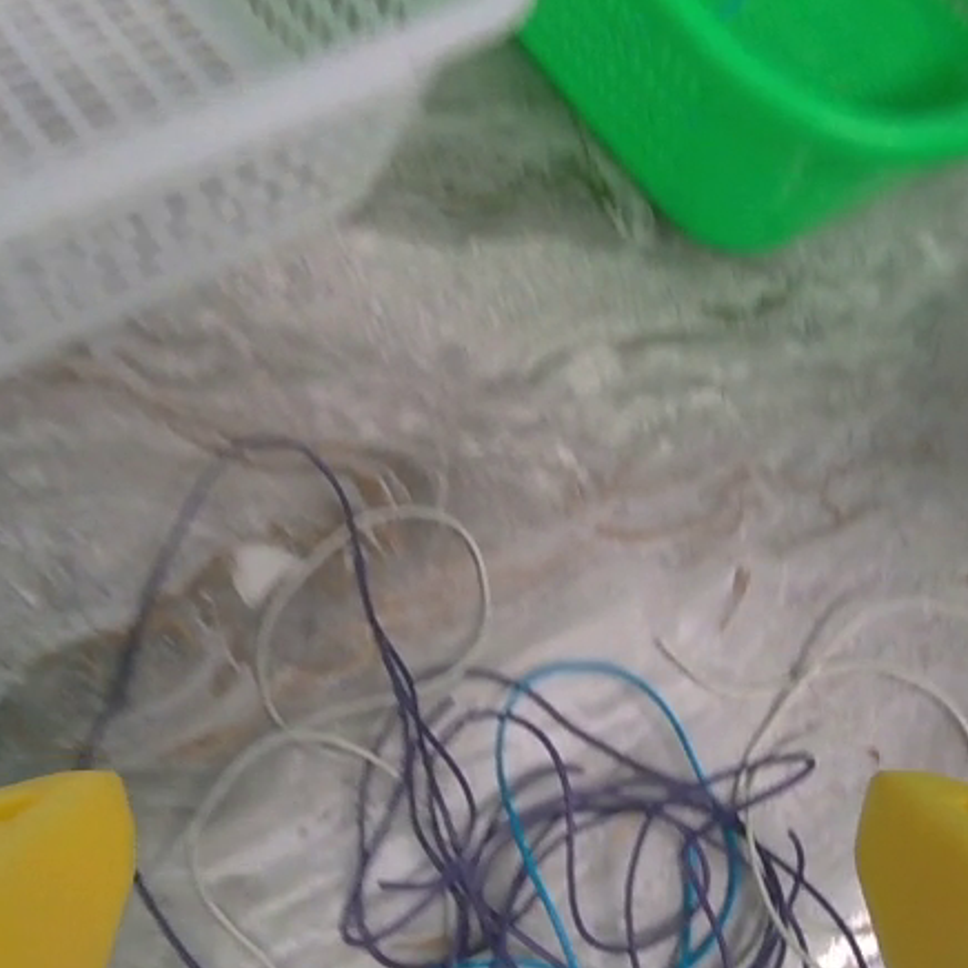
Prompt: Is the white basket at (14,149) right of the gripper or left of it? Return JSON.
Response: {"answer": "left"}

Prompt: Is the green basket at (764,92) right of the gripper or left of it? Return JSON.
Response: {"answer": "right"}

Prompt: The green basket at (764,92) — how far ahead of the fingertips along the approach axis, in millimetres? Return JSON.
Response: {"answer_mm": 193}

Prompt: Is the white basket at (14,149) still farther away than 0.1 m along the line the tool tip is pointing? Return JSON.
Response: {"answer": true}

